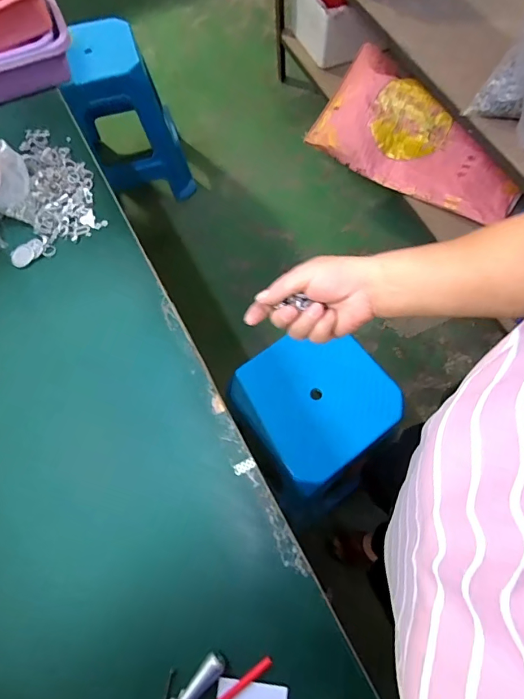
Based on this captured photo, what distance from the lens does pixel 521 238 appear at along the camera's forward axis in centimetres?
34.4

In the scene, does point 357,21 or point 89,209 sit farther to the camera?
point 357,21

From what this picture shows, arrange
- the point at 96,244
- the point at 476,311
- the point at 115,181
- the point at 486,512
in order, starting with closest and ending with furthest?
the point at 486,512
the point at 476,311
the point at 96,244
the point at 115,181

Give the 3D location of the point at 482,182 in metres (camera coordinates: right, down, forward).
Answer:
(0.664, -0.503, 1.219)

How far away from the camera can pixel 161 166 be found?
5.160 feet

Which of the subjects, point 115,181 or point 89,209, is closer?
point 89,209

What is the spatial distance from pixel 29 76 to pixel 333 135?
2.930ft

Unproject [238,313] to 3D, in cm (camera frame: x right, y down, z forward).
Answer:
(-7.8, -13.5, 151.2)

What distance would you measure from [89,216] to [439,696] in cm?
78.0

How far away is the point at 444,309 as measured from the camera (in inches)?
14.66

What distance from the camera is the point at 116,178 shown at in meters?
1.60

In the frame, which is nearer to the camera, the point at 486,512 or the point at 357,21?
the point at 486,512

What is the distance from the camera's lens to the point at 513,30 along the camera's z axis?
1.02 m

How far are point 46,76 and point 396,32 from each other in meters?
0.86

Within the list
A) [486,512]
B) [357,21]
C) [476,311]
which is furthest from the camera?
[357,21]

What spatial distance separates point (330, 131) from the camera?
4.523ft

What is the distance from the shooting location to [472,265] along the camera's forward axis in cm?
35.3

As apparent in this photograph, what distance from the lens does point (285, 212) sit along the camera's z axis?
5.104 ft

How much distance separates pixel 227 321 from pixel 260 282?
0.646 feet

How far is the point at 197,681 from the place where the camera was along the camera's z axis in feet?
1.54

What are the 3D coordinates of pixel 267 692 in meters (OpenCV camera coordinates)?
(0.008, 0.378, 0.471)

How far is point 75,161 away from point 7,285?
10.44 inches

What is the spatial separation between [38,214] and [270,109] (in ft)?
4.31
